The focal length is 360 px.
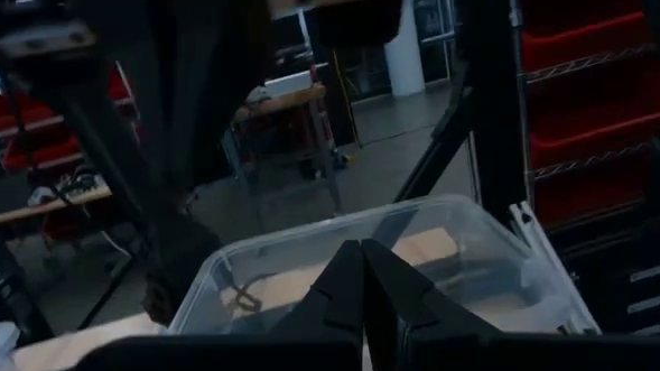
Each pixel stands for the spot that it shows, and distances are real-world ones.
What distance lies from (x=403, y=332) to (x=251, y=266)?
30.8 centimetres

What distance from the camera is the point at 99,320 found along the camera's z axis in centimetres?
205.5

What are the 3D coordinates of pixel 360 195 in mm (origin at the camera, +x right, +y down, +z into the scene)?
(220, 75, 2681)

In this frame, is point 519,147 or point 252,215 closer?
point 519,147

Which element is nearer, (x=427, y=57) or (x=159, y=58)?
(x=159, y=58)

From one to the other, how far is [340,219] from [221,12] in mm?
241

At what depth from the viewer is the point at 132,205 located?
34.7cm

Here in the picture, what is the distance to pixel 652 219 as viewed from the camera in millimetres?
431

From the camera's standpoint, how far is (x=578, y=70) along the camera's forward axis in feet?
1.307

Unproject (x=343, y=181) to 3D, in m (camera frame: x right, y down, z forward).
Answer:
(0.109, -0.036, 3.034)

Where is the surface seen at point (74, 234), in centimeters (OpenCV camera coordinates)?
(-203.3, 39.2, 280.6)

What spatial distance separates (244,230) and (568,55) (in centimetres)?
250.7

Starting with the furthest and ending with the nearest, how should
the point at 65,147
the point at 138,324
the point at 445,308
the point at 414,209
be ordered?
the point at 65,147 → the point at 138,324 → the point at 414,209 → the point at 445,308

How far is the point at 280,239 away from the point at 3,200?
100.89 inches

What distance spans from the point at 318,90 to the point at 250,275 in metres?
1.866

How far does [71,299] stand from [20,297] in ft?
1.910

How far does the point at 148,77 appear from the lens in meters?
0.127

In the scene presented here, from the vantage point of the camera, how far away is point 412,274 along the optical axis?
80 millimetres

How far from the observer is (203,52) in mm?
130

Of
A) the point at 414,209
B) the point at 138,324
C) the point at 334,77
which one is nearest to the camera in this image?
the point at 414,209

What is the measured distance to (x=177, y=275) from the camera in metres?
0.345

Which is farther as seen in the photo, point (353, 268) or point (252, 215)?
point (252, 215)

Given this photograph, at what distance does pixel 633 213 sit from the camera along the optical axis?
444 millimetres
